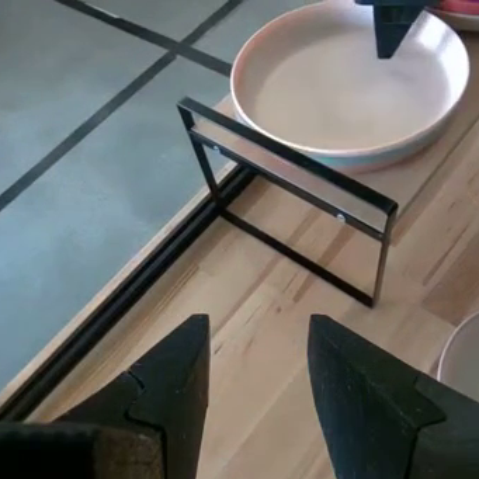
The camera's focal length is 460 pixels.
[request] Shift the hand to face the white plate at (356, 107): how much over and up or down? In m, please.
[reply] 0.102 meters right, 0.043 meters up
[request] Depth estimate for the white plate at (356, 107), please. In m, please.
[reply] Around 0.388 meters
